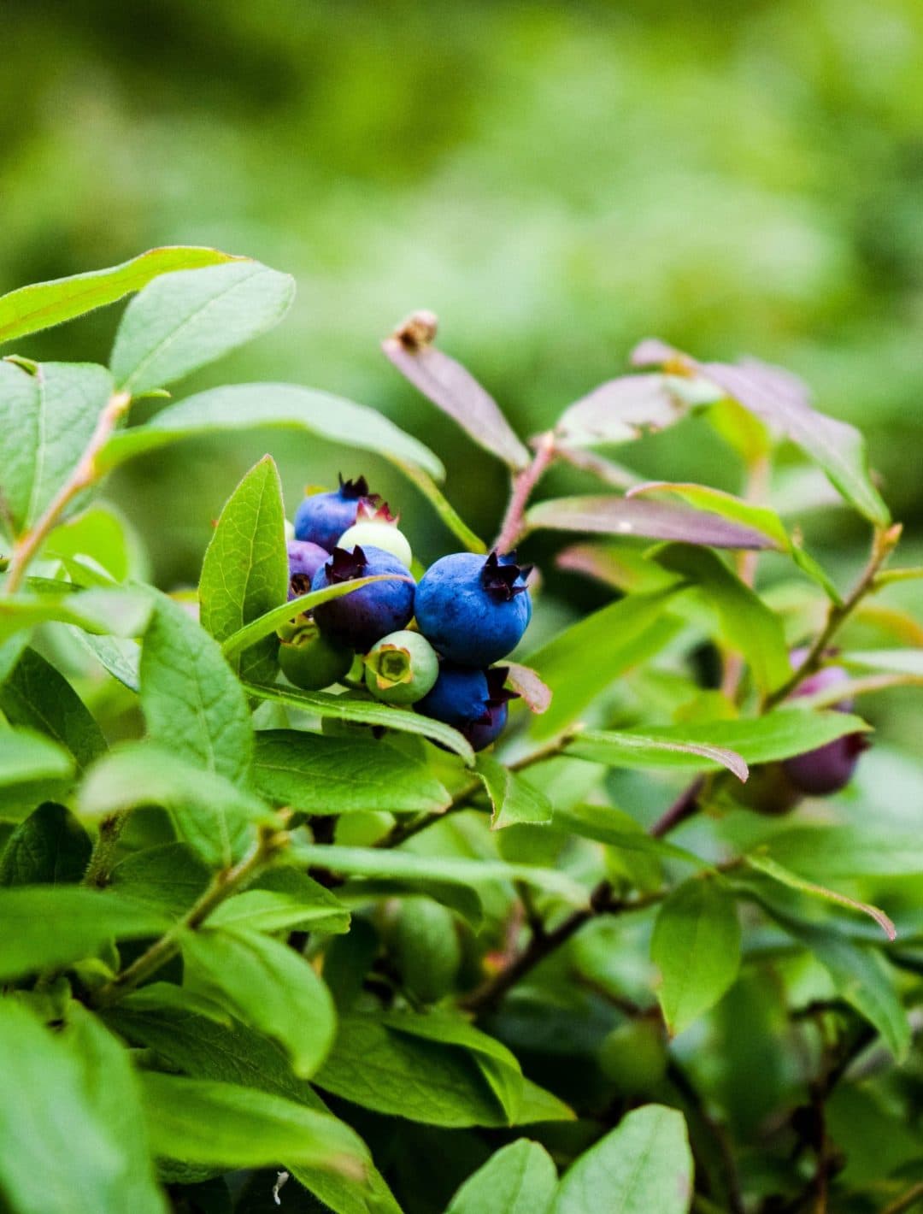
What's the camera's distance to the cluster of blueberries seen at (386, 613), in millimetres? Somewhere near 131 mm.
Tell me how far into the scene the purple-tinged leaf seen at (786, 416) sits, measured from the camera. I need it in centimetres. Looks like 16.2 cm.
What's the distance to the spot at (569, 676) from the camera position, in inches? Maybe 6.3 in.
